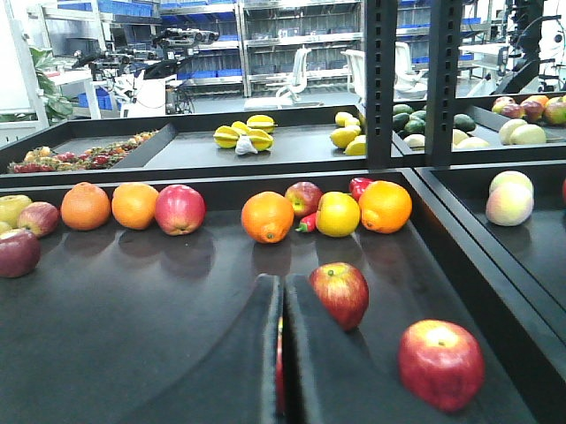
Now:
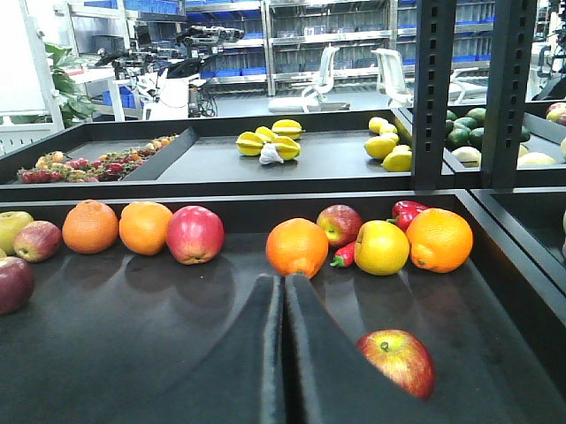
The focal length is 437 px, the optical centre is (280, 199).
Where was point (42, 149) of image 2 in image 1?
[29, 145]
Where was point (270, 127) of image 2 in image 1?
[244, 122]
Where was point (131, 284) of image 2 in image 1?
[124, 252]
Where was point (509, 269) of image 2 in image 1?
[436, 224]
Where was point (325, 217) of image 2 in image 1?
[292, 192]
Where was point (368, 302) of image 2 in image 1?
[326, 256]
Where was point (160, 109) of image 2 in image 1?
[138, 109]
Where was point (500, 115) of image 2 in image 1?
[436, 104]
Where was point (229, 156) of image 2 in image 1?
[207, 149]
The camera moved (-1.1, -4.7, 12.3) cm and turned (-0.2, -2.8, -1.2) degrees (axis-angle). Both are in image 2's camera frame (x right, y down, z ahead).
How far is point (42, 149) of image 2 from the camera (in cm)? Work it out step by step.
Match in image 1: (29, 145)
Lens distortion: small
With the camera's turn undone = (29, 145) rotated by (0.2, 2.8, 1.2) degrees = (58, 140)
Parallax in x = 58 − 42 = 16 px
Pixels from centre = 58 − 280 = -222 px
Depth = (focal length × move right − pixels from centre × move ahead) / parallax = (437 × (-1.1) − (-222) × 12.3) / 16 = (-480.7 − (-2730.6)) / 16 = 2249.9 / 16 = 140.6 cm
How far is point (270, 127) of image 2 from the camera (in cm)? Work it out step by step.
Match in image 1: (244, 122)
Lens distortion: small
With the camera's turn undone = (244, 122) rotated by (0.2, 2.8, 1.2) degrees = (267, 120)
Parallax in y = 120 − 127 = -7 px, too small to triangulate
Depth by eye ≈ 156.3 cm
